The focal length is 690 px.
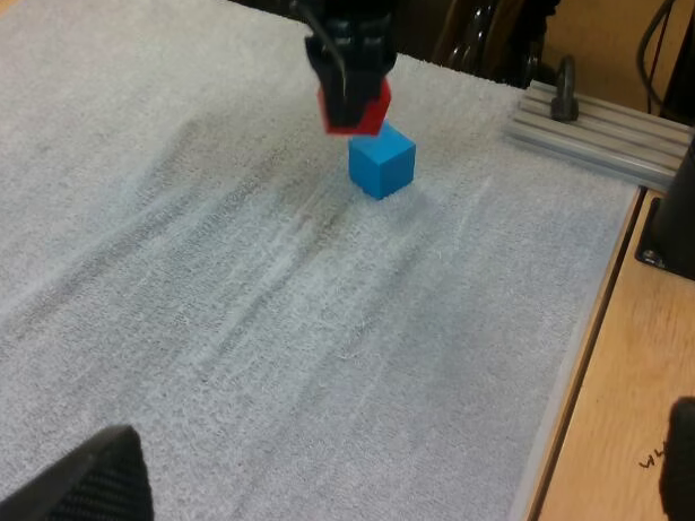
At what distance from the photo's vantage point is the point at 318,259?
0.512 metres

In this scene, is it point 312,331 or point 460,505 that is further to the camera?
point 312,331

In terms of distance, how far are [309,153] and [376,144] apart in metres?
0.074

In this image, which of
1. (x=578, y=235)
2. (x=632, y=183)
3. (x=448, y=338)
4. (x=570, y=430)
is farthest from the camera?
(x=632, y=183)

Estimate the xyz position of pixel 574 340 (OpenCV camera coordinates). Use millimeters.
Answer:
(153, 54, 462)

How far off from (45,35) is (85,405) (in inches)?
17.39

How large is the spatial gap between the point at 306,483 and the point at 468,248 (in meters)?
0.219

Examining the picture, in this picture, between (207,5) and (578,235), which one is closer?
(578,235)

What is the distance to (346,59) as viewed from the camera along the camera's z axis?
38.9 centimetres

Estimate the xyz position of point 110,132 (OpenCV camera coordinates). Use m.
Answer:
(-0.205, -0.110, 0.606)

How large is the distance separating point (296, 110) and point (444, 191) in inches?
6.52

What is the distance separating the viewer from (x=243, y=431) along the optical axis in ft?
1.367

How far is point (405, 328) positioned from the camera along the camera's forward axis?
0.469 m

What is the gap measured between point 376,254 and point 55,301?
0.227 metres

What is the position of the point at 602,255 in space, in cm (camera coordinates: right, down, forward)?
(19.2, -0.3, 51.5)

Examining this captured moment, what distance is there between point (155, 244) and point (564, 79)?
1.265 ft

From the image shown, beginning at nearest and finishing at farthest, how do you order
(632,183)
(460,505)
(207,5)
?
(460,505) < (632,183) < (207,5)

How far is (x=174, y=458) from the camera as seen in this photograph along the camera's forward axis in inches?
15.95

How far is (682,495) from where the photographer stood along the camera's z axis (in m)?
0.087

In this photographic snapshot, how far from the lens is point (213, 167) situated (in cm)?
57.9

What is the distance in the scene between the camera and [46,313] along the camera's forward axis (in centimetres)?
47.4

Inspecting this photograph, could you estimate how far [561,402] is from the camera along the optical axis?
43.0cm

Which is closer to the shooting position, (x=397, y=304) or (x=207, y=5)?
(x=397, y=304)
